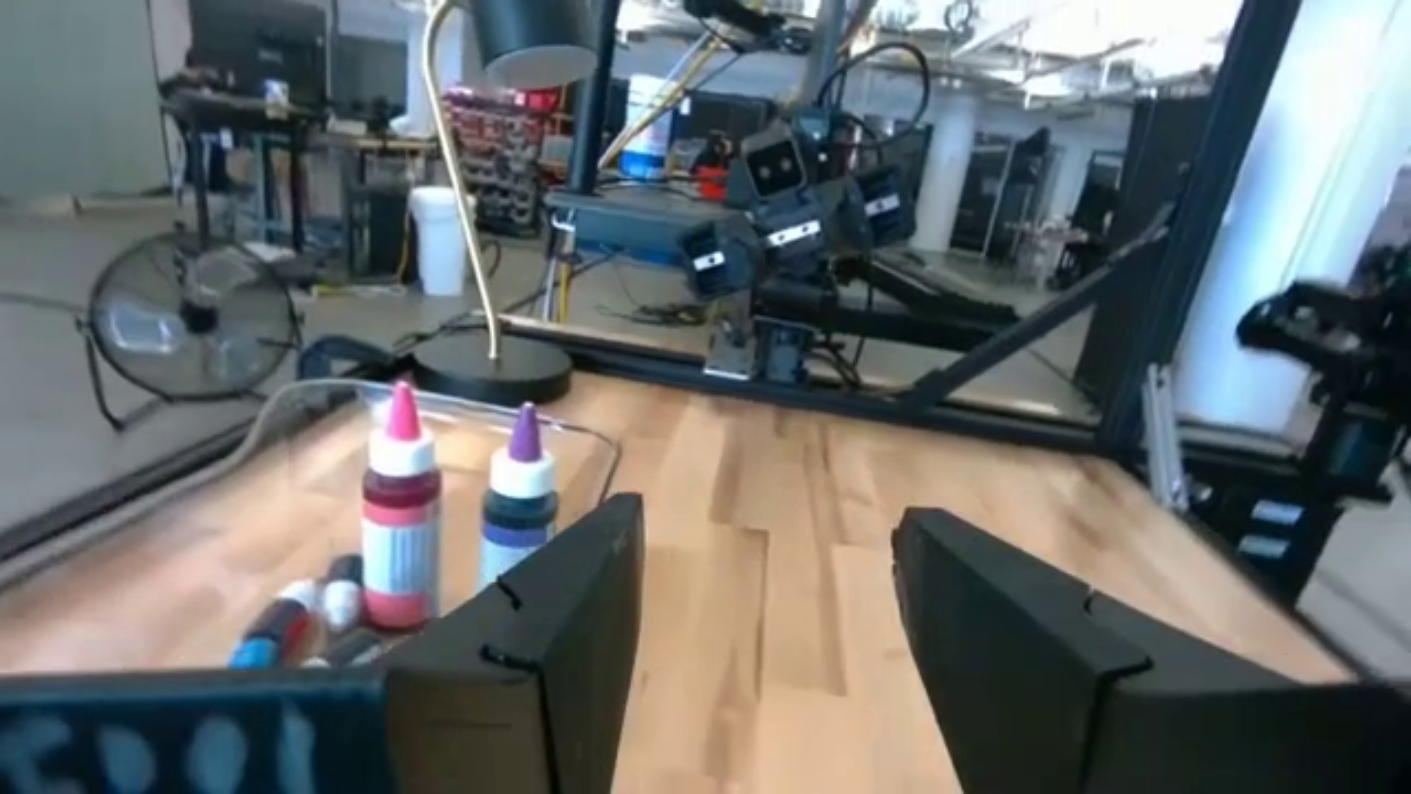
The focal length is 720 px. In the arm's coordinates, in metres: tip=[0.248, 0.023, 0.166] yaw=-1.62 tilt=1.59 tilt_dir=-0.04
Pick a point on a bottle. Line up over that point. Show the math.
Bottle: at (400, 481)
Where the gripper would land: below the image
Gap right in the image ≈ -0.142 m
Gap up in the image ≈ 0.200 m
Image right, in the arm's axes = (cos(yaw), sin(yaw)) = (cos(-1.62), sin(-1.62)) = (-0.049, -0.999)
Image up, in the arm's axes = (-sin(yaw), cos(yaw)) = (0.999, -0.049)
Move = gap right × image right + gap up × image up = -0.142 × (-0.049, -0.999) + 0.200 × (0.999, -0.049) = (0.207, 0.132) m
New position = tip + move = (0.248, 0.023) + (0.207, 0.132) = (0.455, 0.155) m
Distance to move = √(0.207² + 0.132²) = 0.246 m
Lined up to begin with (within 0.02 m)? 0.246 ≥ 0.02, so no
